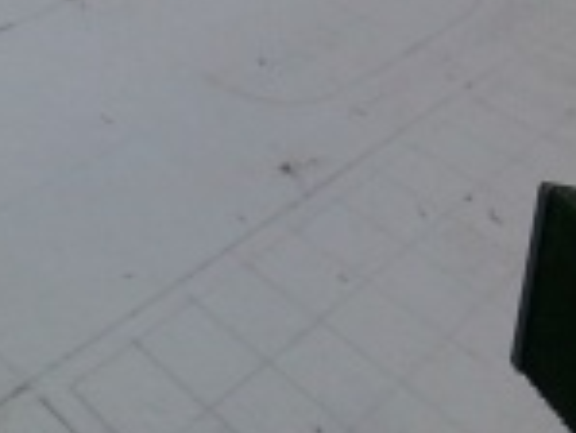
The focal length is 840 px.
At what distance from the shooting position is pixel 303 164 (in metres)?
0.25

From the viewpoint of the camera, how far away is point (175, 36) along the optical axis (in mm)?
296

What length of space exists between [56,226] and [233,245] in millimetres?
47

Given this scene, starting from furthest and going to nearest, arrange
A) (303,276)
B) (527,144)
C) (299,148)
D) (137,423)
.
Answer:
(527,144) > (299,148) > (303,276) > (137,423)

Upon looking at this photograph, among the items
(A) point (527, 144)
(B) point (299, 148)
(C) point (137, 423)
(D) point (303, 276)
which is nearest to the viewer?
(C) point (137, 423)

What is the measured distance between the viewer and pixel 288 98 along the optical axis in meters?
0.28

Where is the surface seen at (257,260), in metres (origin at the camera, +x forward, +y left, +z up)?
(0.220, 0.009, -0.011)

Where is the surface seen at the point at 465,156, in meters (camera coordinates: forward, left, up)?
(0.271, -0.052, 0.018)

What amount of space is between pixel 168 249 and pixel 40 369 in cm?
5.0

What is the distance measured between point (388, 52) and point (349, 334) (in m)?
0.14

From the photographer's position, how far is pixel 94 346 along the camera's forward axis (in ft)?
0.62

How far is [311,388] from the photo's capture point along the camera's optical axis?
0.636 ft

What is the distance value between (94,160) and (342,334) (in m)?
0.09

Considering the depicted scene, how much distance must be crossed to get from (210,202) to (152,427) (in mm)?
75

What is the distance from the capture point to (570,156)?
28.0 centimetres

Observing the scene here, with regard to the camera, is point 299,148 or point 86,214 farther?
point 299,148

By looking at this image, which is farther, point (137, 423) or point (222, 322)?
point (222, 322)

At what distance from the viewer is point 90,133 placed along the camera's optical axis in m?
0.25

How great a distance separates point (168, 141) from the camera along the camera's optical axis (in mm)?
251

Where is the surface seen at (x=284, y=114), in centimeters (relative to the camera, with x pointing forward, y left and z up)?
(27.2, 0.2, 3.3)

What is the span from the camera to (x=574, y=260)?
0.334 ft

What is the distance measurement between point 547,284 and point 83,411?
106 mm
